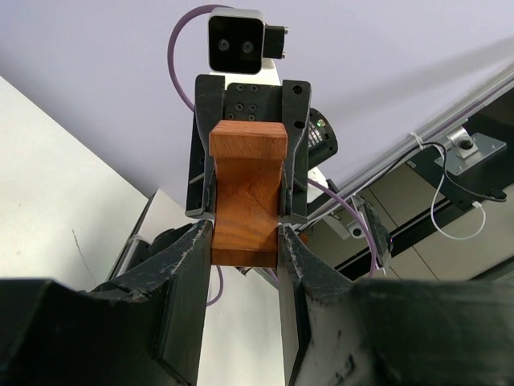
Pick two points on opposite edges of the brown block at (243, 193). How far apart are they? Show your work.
Actual span ≈ 2.8 cm
Endpoints: (217, 193), (279, 193)
Span in pixels = 279 - 217 = 62 px
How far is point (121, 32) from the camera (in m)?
0.590
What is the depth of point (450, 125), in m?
0.681
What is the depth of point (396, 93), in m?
0.661
